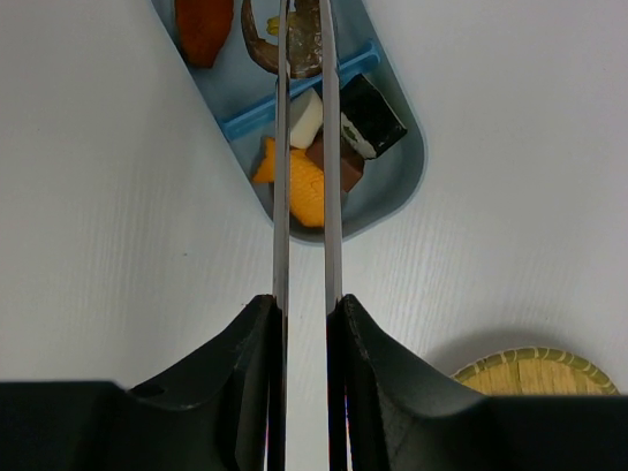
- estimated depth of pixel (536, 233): 31.8cm.
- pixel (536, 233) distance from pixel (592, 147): 6.9cm.
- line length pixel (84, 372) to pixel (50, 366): 2.2cm.
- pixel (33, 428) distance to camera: 3.2cm.
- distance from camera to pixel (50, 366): 28.5cm.
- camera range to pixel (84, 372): 28.8cm.
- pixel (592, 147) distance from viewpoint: 31.5cm.
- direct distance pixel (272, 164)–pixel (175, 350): 13.9cm.
